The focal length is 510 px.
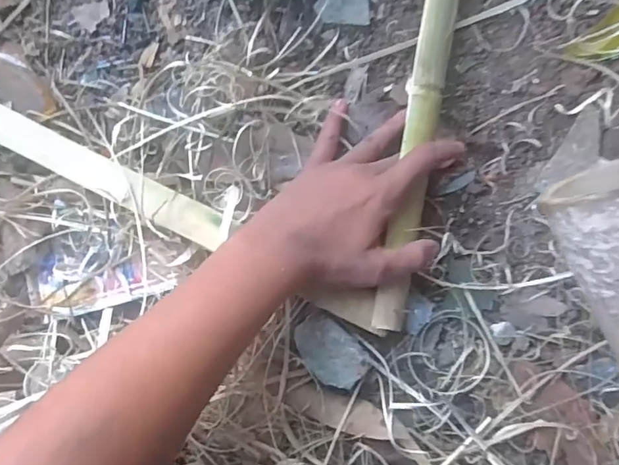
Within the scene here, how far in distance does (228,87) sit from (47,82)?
0.498 feet

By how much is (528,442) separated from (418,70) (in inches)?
11.24

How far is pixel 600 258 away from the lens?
0.691 ft

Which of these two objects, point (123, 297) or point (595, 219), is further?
point (123, 297)

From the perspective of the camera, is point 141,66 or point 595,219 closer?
point 595,219

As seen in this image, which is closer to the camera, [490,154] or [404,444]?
[404,444]

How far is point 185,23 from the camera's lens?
0.409 meters

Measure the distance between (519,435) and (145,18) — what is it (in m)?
0.432

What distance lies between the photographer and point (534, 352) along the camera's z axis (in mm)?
394

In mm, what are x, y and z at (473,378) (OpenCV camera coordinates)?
(117, 105, 376)

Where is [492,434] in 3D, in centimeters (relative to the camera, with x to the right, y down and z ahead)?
(13.2, 14.6, 38.1)

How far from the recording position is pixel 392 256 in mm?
338

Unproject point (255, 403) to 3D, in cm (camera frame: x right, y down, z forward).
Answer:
(-4.1, 12.9, 38.5)

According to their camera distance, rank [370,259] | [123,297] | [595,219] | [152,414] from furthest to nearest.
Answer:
[123,297], [370,259], [152,414], [595,219]

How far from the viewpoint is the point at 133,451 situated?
0.746 ft

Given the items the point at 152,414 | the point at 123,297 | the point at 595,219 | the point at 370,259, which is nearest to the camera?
the point at 595,219

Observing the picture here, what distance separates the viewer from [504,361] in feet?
1.268

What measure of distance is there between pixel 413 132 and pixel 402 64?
2.78 inches

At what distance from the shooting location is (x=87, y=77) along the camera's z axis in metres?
0.396

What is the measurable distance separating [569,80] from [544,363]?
0.214 meters

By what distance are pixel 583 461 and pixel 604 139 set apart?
23.8 centimetres

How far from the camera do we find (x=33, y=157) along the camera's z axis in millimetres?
369

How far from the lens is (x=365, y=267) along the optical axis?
0.336 m
